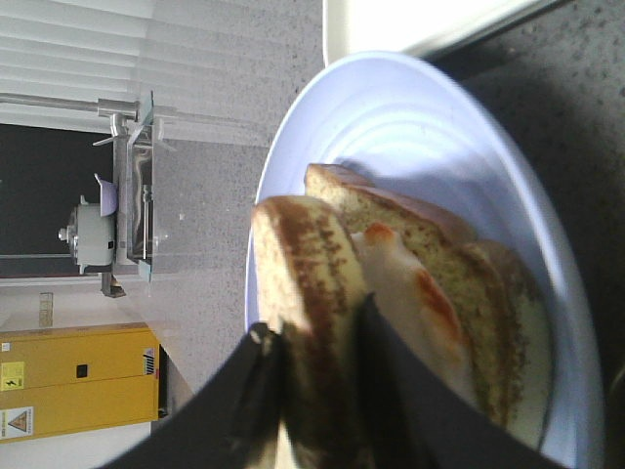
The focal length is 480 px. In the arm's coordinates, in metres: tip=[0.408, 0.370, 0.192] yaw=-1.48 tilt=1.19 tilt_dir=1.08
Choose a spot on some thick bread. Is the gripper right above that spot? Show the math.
Thick bread: pixel (311, 280)
Spot straight below the gripper: (438, 348)
Gap right in the image ≈ 0.015 m, ignoring height (the point only appears left of the landing spot because of the viewpoint)
Gap up in the image ≈ 0.017 m
Image right, in the arm's axes = (cos(yaw), sin(yaw)) = (cos(-1.48), sin(-1.48)) = (0.091, -0.996)
Image up, in the arm's axes = (-sin(yaw), cos(yaw)) = (0.996, 0.091)
Move = gap right × image right + gap up × image up = 0.015 × (0.091, -0.996) + 0.017 × (0.996, 0.091) = (0.018, -0.013) m
Target = tip + move = (0.408, 0.370) + (0.018, -0.013) = (0.426, 0.357) m
Length of the move = √(0.018² + (-0.013)²) = 0.022 m
Lined up (within 0.02 m)? 0.022 ≥ 0.02, so no
